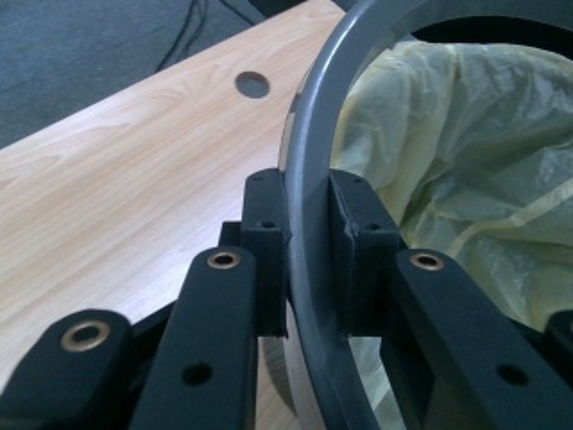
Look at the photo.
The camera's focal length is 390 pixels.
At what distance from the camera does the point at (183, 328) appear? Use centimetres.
5.8 centimetres
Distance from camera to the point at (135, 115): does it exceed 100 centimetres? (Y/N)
N
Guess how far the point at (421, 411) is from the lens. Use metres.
0.066 metres
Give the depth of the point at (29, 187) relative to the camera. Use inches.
15.7 inches
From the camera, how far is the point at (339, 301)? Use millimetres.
84 millimetres
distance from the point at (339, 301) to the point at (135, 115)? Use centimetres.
45.3 centimetres
